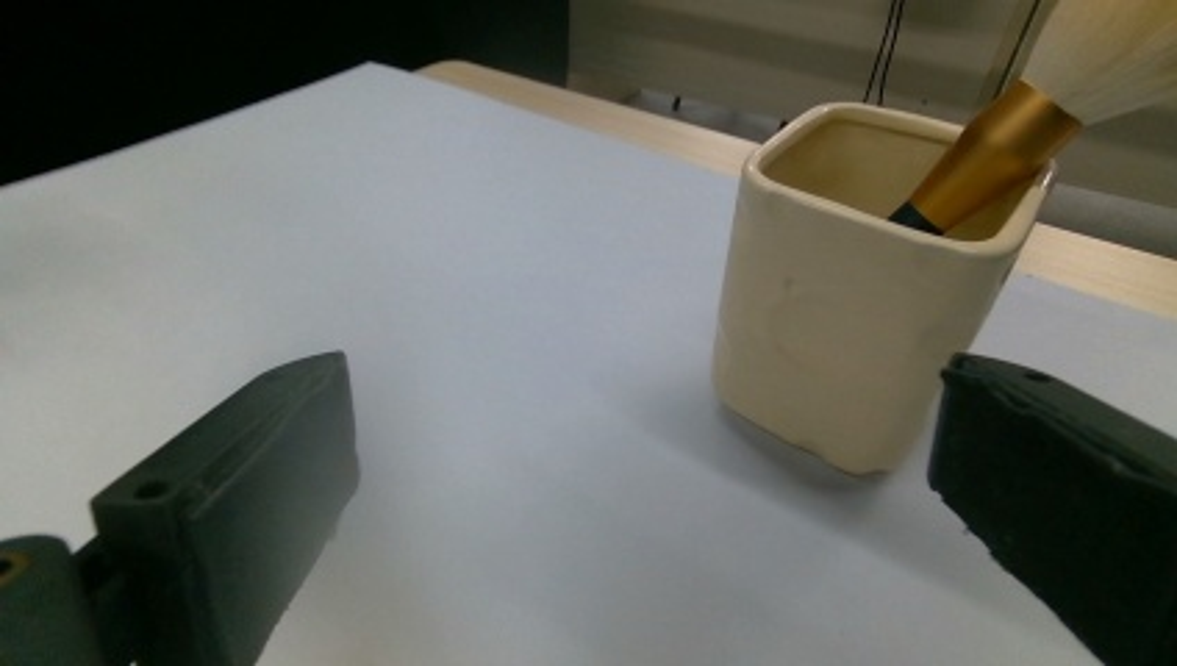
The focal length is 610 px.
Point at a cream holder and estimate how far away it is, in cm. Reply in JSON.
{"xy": [856, 301], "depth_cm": 18.2}
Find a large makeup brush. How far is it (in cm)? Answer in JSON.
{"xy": [1100, 67], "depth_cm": 16.0}
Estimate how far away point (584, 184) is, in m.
0.407
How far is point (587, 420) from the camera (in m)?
0.256
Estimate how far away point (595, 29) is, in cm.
164.5
